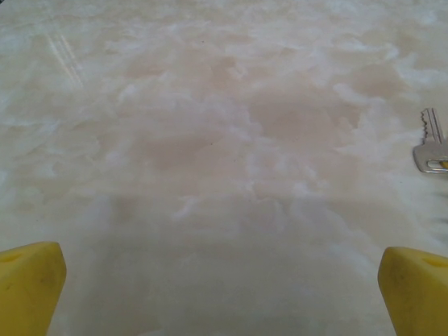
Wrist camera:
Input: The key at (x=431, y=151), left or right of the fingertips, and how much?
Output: Right by 0.123 m.
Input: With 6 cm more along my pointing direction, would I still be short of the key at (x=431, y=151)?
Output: Yes.
